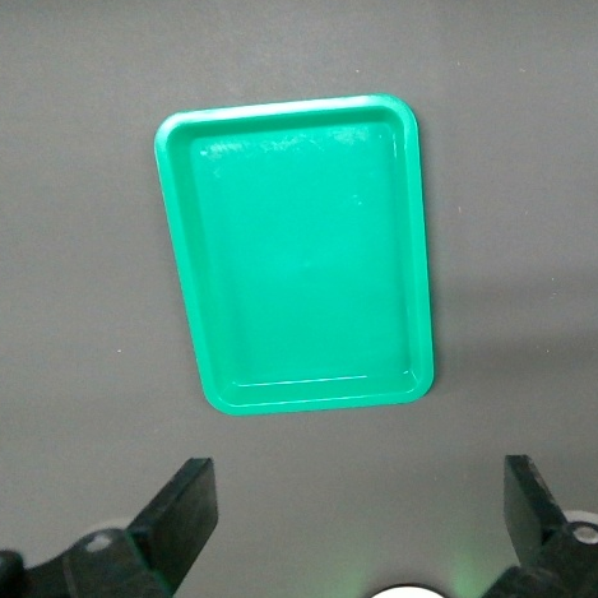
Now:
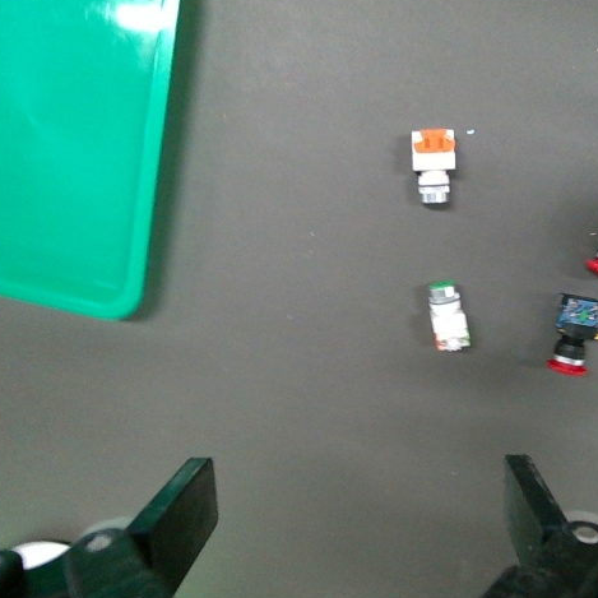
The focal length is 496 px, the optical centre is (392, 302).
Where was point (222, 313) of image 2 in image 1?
[492, 365]
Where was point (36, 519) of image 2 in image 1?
[375, 573]
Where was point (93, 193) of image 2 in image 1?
[367, 304]
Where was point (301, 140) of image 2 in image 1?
[527, 207]
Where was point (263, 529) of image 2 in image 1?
hidden
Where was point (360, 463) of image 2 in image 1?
out of view
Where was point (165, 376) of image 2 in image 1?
[455, 430]
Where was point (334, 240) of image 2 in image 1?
[572, 278]
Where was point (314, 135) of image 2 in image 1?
[537, 200]
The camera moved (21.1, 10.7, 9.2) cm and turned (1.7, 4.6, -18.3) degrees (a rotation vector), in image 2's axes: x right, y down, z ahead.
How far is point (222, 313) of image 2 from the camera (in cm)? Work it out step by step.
Match in image 1: (492, 365)
Lens distortion: small
Corrected for the turn = (492, 365) rotated by (-1.7, -4.6, 18.3) degrees = (425, 401)
Disparity in x = 425 - 222 = 203 px
Pixels from centre = 425 - 392 = 33 px
Depth = (focal length * move right - pixels from centre * move ahead) / disparity = (496 * 21.1 - 33 * 9.2) / 203 = (10465.6 - 303.6) / 203 = 10162 / 203 = 50.1 cm
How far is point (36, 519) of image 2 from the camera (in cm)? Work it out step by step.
Match in image 1: (375, 573)
Lens distortion: small
Corrected for the turn = (375, 573) rotated by (-1.7, -4.6, 18.3) degrees = (246, 570)
Disparity in x = 246 - 36 = 210 px
Pixels from centre = 246 - 392 = -146 px
Depth = (focal length * move right - pixels from centre * move ahead) / disparity = (496 * 21.1 - (-146) * 9.2) / 210 = (10465.6 - (-1343.2)) / 210 = 11808.8 / 210 = 56.2 cm
